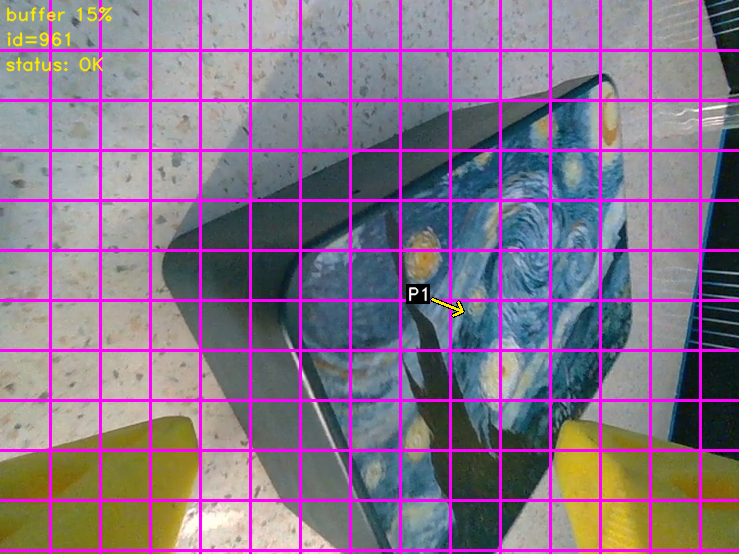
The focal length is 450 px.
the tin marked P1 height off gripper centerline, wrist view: up: 0.9 cm
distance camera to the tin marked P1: 12.2 cm
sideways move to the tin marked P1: right: 2.3 cm
